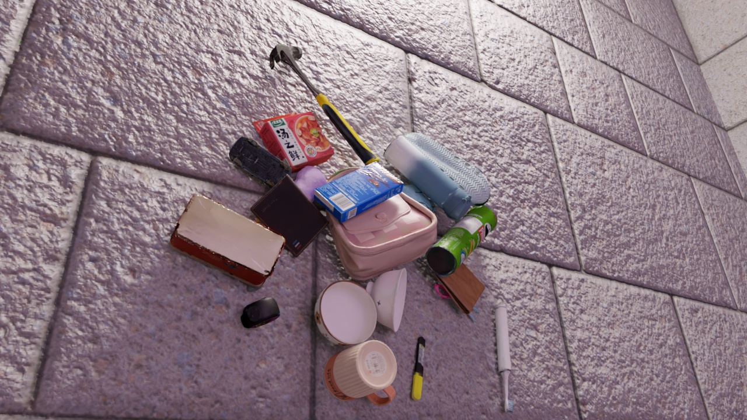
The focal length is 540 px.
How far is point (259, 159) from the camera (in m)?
0.972
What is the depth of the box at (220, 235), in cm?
86.8
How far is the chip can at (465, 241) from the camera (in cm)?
115.5
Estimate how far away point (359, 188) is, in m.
1.010
